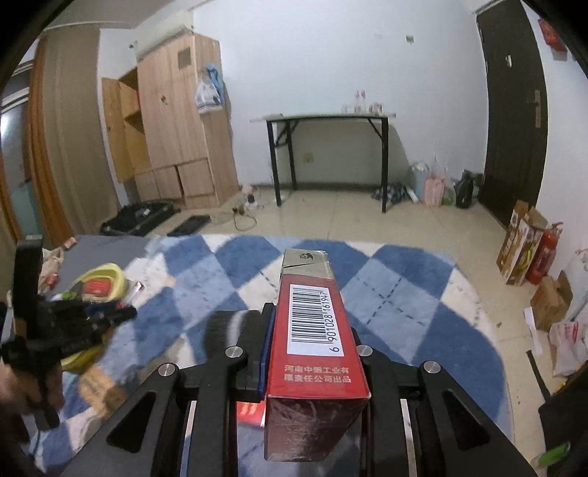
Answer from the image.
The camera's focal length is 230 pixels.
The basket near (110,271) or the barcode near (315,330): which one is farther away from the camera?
the basket

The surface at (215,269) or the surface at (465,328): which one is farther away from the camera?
the surface at (215,269)

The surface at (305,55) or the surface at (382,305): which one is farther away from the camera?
the surface at (305,55)

